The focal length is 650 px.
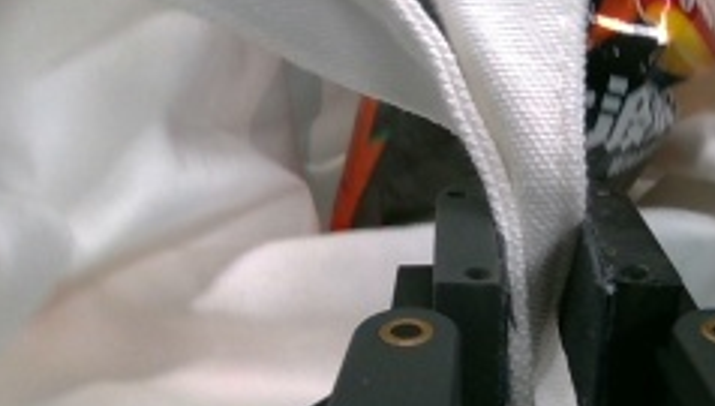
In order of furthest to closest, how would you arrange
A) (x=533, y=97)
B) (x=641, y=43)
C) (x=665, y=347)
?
(x=641, y=43)
(x=533, y=97)
(x=665, y=347)

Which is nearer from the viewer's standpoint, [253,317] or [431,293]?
[431,293]

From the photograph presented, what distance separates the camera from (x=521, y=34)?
3.86 inches

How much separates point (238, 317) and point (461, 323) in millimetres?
141

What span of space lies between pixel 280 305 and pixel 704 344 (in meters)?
0.158

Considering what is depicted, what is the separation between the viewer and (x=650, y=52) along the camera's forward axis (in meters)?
0.171

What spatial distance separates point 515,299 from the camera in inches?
3.52

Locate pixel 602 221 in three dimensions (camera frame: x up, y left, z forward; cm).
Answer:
(-0.3, -3.5, 8.9)

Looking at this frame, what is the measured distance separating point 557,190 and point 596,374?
2.8cm

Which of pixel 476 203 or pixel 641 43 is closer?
pixel 476 203

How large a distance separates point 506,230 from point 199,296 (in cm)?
14.3

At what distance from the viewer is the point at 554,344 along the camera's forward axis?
10.0cm

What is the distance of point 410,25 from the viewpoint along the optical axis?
99 millimetres

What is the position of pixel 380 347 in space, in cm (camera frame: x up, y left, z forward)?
(-1.5, -0.3, 7.0)

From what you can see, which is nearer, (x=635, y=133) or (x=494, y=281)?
(x=494, y=281)

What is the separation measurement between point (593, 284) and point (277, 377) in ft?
0.462

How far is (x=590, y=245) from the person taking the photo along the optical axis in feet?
0.278

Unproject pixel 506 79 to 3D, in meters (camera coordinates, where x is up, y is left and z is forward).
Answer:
(0.018, -0.022, 0.096)

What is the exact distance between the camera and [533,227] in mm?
94

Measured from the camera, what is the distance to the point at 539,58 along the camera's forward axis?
9.7 centimetres

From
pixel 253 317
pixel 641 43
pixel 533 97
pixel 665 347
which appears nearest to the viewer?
pixel 665 347

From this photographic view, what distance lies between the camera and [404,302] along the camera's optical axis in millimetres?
88
